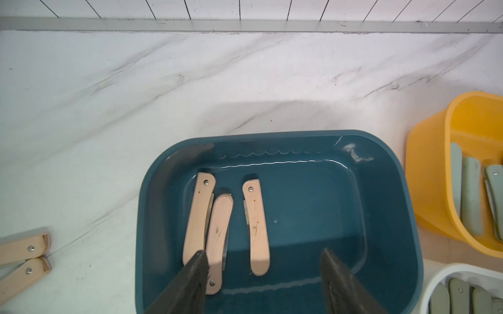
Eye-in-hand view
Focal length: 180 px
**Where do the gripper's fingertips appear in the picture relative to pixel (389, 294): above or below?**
above

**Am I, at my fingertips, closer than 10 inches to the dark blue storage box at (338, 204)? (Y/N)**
Y

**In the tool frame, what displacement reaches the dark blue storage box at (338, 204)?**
right 3.8 inches / down 2.4 inches / forward 4.3 inches

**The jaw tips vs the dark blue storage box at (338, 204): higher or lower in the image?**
lower

